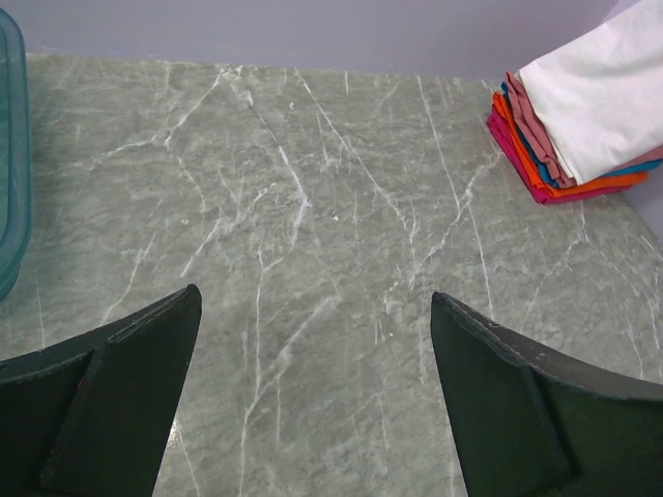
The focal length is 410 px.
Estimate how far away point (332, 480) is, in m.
0.35
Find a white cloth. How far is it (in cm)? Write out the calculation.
Pixel: (595, 90)
Endpoints: (587, 34), (646, 152)
Size in the image = √((646 − 587)² + (152 − 34)²) = 132 px
Actual size ≈ 19.6 cm
Depth = focal length × actual size ÷ size in the image = 410 × 19.6 ÷ 132 = 60.9 cm
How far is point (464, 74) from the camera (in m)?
0.79
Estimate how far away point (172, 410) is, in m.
0.13
